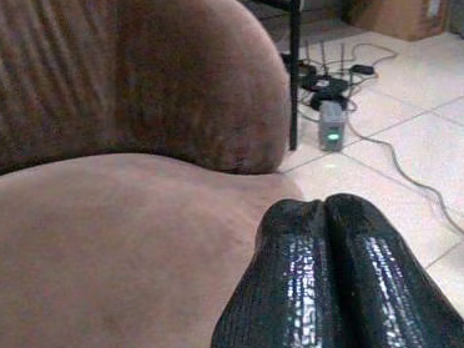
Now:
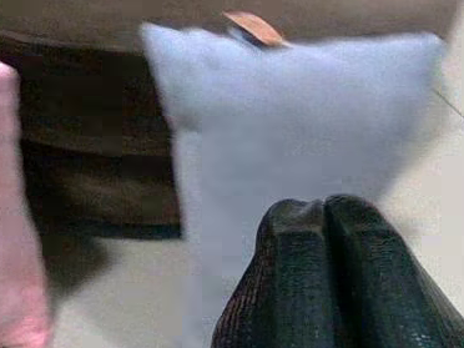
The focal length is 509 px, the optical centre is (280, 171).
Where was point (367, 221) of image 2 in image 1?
on the gripper
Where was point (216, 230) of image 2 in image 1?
out of view
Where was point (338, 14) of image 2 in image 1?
out of view
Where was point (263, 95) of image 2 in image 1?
out of view
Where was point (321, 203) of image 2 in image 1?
on the gripper
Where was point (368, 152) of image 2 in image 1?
out of view
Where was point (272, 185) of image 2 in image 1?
out of view
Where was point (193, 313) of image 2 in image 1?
out of view
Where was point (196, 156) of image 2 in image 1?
out of view
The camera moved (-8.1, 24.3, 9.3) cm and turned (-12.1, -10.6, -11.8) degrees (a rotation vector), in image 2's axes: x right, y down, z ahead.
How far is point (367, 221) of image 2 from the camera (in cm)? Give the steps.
Same point in image 1: it moves with the camera, so can't triangulate
Depth ≈ 7.8 cm
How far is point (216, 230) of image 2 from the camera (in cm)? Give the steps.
Same point in image 1: out of view, so can't triangulate
Depth ≈ 48.1 cm
